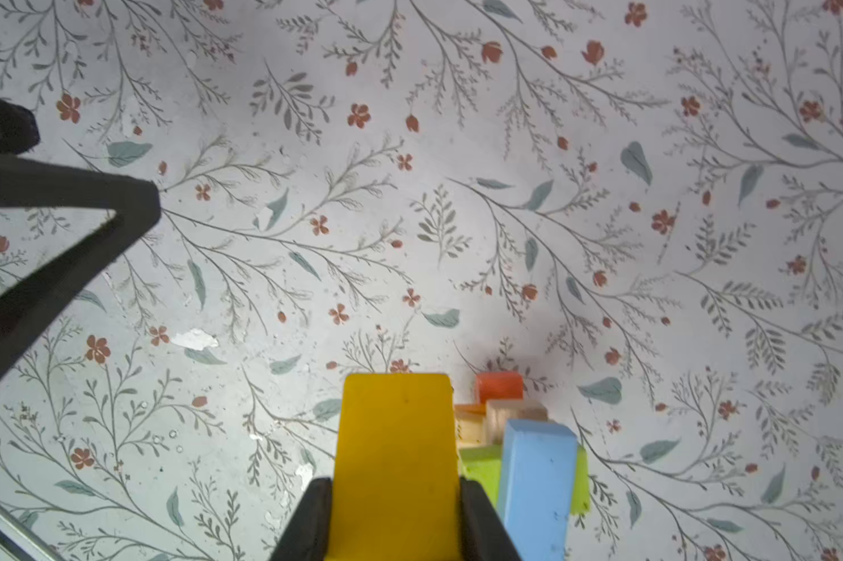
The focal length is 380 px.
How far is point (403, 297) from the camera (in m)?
0.283
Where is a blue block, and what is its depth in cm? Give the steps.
Location: (538, 444)
Edges: (499, 493), (570, 502)
Apparent size = √((570 - 499)² + (502 - 493)²) = 72 px
Real size ≈ 3.1 cm
Distance from the camera = focal length · real size / apparent size = 380 · 3.1 / 72 = 16.4 cm
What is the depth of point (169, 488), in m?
0.285
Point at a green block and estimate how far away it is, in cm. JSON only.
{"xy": [481, 460], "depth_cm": 18.2}
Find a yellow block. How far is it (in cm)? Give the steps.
Location: (394, 529)
Edges: (333, 477), (458, 477)
Apparent size = 458 - 333 = 125 px
Real size ≈ 3.0 cm
Distance from the camera = focal length · real size / apparent size = 380 · 3.0 / 125 = 9.1 cm
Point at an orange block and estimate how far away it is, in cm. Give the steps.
Location: (496, 385)
Edges: (476, 389), (523, 386)
Apparent size = √((523 - 476)² + (389 - 386)²) = 47 px
Real size ≈ 3.2 cm
Distance from the camera = focal length · real size / apparent size = 380 · 3.2 / 47 = 25.9 cm
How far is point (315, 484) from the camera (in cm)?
8.8
